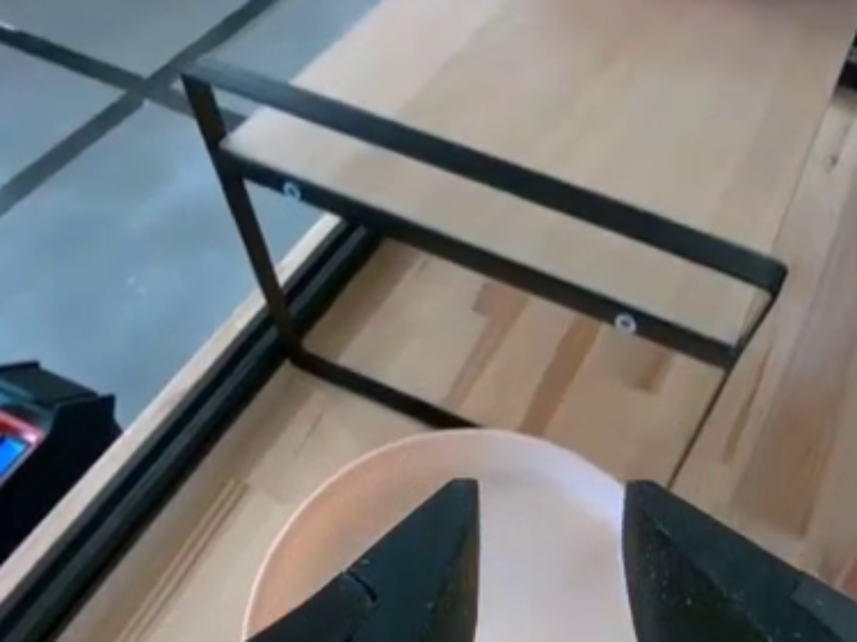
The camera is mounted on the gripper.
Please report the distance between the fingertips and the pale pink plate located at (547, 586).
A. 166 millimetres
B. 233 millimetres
B. 233 millimetres
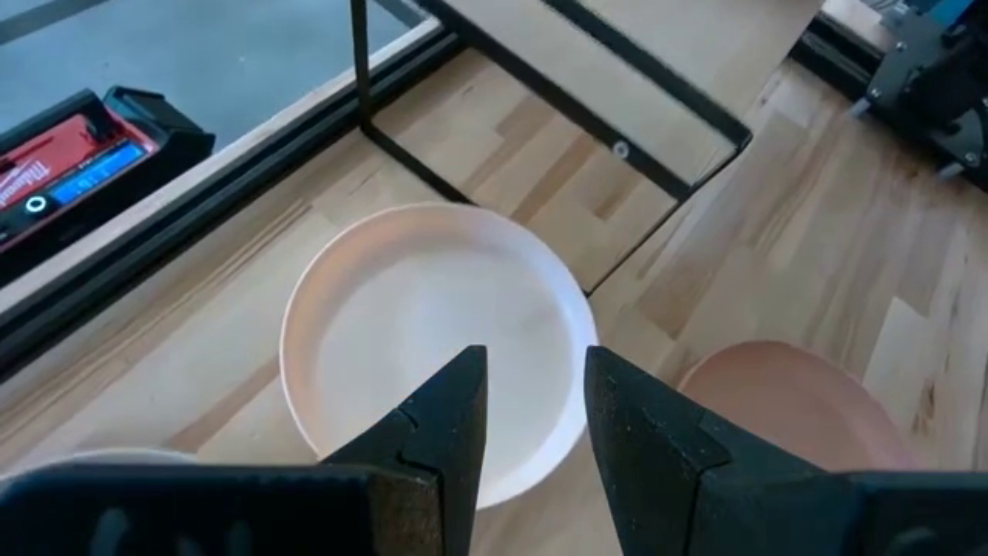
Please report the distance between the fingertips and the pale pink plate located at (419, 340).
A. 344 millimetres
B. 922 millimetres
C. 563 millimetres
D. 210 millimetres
D. 210 millimetres
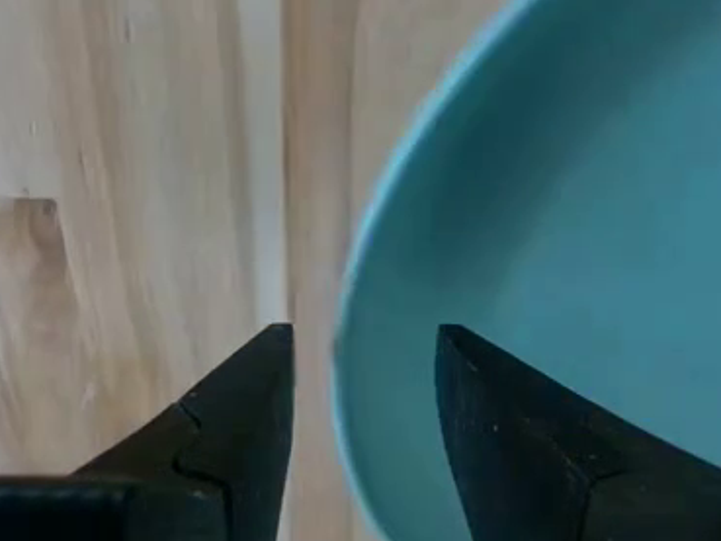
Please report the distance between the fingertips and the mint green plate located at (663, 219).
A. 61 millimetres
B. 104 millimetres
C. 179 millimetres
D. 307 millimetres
A. 61 millimetres
